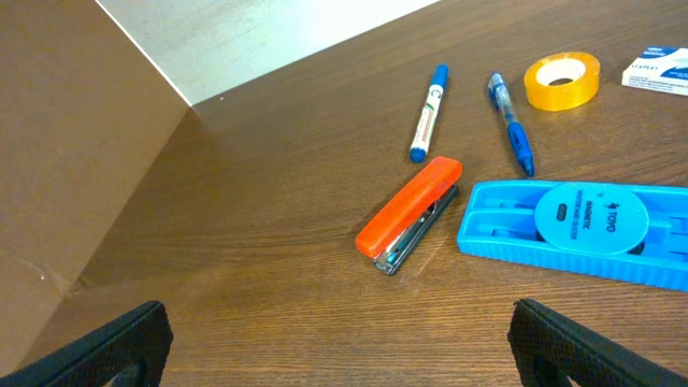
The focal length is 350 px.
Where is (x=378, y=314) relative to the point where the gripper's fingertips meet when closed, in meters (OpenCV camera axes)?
(0.025, 0.051, 0.151)

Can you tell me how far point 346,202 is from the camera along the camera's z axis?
0.334 metres

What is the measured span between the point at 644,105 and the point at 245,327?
1.168ft

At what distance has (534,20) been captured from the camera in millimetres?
385

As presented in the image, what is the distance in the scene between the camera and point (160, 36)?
2.067ft

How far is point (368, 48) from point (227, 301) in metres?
0.407

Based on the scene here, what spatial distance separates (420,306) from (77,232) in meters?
0.495

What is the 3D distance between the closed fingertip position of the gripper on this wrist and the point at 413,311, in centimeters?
15.6

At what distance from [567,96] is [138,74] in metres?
0.681

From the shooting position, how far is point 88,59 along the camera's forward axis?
560 mm

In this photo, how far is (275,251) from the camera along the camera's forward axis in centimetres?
33.4

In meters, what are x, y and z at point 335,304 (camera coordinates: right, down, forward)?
(-0.007, 0.084, 0.267)

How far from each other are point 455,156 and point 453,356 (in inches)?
6.66

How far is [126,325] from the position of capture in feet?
0.253

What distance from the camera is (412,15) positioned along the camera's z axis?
1.752ft

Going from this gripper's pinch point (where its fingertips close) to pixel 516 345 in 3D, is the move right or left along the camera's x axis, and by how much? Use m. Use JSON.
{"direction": "right", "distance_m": 0.048}

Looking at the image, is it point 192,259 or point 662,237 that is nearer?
point 662,237

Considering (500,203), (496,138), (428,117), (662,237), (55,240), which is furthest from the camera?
(55,240)

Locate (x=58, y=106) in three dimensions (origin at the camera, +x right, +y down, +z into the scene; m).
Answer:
(-0.417, -0.128, 0.503)

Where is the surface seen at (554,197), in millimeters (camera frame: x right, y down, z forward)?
(130, 2, 215)

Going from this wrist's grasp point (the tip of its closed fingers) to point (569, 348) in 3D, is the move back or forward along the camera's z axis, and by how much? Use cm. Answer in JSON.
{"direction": "back", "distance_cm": 2.3}

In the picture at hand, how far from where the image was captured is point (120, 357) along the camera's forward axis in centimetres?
7.5

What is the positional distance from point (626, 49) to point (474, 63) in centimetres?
13.3

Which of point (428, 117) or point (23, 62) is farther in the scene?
point (23, 62)

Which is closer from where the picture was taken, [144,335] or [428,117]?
[144,335]

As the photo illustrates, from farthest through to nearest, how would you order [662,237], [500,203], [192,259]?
1. [192,259]
2. [500,203]
3. [662,237]

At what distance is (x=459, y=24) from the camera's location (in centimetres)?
45.4
